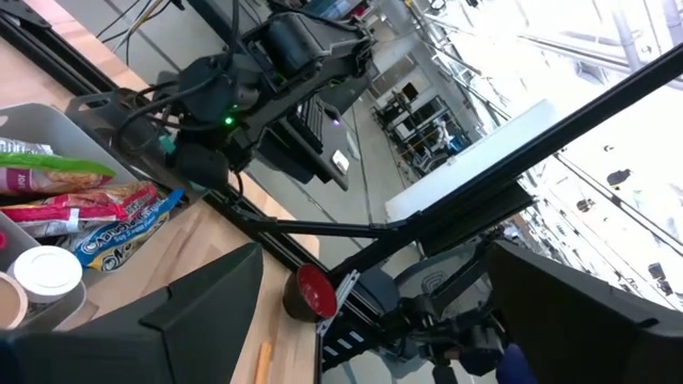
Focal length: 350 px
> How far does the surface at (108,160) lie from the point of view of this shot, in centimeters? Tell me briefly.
In camera coordinates, the surface at (108,160) has a depth of 42.3cm.
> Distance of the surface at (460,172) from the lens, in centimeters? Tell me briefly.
The depth of the surface at (460,172) is 368.6cm.
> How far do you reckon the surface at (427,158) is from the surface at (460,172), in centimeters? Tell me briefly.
The distance from the surface at (427,158) to the surface at (460,172) is 116.4cm.
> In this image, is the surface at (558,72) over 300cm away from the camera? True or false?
True
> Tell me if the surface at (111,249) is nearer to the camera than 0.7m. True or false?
True
